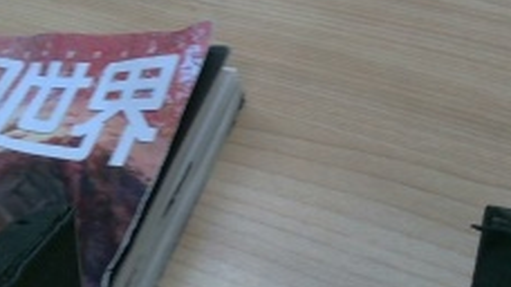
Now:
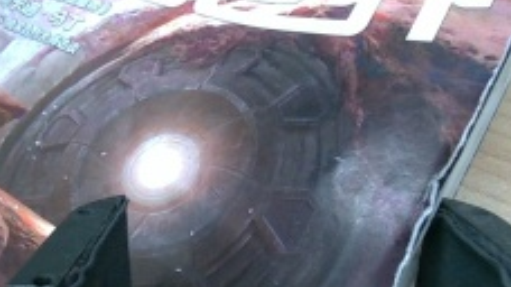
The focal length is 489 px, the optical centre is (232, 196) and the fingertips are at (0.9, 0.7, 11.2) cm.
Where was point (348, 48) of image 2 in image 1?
[77, 170]
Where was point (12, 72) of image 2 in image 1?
out of view
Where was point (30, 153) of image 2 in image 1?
out of view
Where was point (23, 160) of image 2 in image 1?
out of view
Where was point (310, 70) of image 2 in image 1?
[53, 188]
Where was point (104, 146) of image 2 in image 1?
out of view
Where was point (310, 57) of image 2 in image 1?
[54, 177]
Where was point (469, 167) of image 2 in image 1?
[176, 246]
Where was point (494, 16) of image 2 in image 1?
[154, 149]
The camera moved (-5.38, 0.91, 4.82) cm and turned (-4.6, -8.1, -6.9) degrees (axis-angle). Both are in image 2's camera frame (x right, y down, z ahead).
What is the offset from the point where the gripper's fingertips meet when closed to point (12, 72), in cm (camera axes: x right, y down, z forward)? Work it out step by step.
Match in image 1: out of view, so can't triangulate
Depth ≈ 15.6 cm
Right of the camera = (x − centre x) × depth / focal length = (12 − 232) × 15.6 / 489 = -7.0 cm
Down from the camera = (y − centre y) × depth / focal length = (72 − 196) × 15.6 / 489 = -4.0 cm
From the fingertips = (right, down, depth) − fingertips = (-7.0, -4.0, 15.6) − (0.9, 0.7, 11.2) = (-7.9, -4.7, 4.4) cm
Would the fingertips close on that exact spot? no
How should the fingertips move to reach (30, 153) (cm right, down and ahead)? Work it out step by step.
Match in image 1: out of view, so can't triangulate
Depth ≈ 13.9 cm
Right of the camera = (x − centre x) × depth / focal length = (30 − 232) × 13.9 / 489 = -5.7 cm
Down from the camera = (y − centre y) × depth / focal length = (153 − 196) × 13.9 / 489 = -1.2 cm
From the fingertips = (right, down, depth) − fingertips = (-5.7, -1.2, 13.9) − (0.9, 0.7, 11.2) = (-6.6, -1.9, 2.7) cm
Would the fingertips close on that exact spot? no
